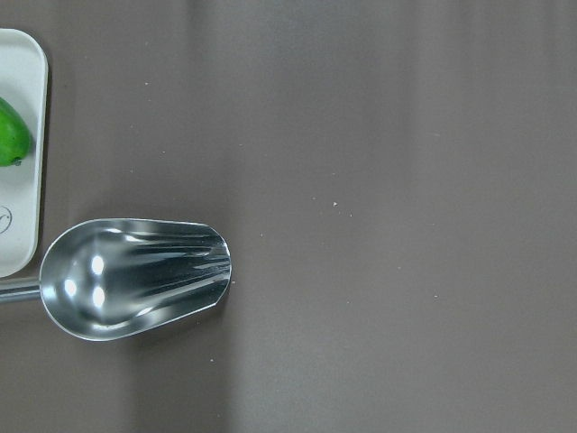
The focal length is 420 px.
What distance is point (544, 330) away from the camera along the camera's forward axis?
0.362 meters

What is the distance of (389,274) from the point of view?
14.39 inches

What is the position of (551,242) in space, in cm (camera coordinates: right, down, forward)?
(22.8, 2.4, 36.3)

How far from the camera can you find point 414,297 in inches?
14.36

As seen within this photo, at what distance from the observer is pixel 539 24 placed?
36.7 centimetres

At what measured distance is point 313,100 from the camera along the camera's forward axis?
370 mm

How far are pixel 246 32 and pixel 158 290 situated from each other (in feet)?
0.785

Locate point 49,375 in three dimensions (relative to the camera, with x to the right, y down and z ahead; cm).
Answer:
(-21.4, 14.3, 36.9)

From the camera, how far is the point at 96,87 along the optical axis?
375 mm

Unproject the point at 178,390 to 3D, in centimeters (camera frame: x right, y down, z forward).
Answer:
(-9.8, 15.4, 36.7)

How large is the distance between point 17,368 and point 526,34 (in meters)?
0.540

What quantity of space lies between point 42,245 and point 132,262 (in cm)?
9.3

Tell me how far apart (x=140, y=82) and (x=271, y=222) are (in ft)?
0.566

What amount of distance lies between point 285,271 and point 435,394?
0.169 m

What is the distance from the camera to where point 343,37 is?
371 mm

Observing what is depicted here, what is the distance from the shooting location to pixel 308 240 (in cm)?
36.8

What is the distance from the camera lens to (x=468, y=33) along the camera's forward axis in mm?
368

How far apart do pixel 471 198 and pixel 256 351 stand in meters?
0.232
